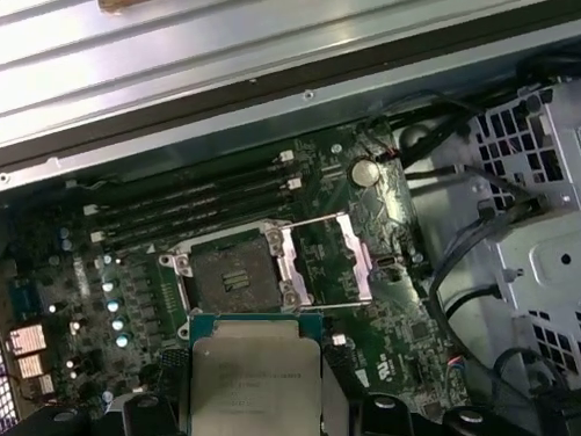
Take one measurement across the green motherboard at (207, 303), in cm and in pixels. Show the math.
Physical size: about 28.4 cm
Edge pixels: (43, 332), (428, 265)
Apparent size = sqrt((428 - 43)^2 + (332 - 265)^2) = 391 px
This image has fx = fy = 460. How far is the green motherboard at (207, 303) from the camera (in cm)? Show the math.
Distance = focal length * physical size / apparent size = 460 * 28.4 / 391 = 33.4 cm
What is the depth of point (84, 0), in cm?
38.0
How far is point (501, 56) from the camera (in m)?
0.20
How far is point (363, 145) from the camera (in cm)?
34.7
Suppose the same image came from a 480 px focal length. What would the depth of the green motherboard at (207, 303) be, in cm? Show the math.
Distance = focal length * physical size / apparent size = 480 * 28.4 / 391 = 34.9 cm
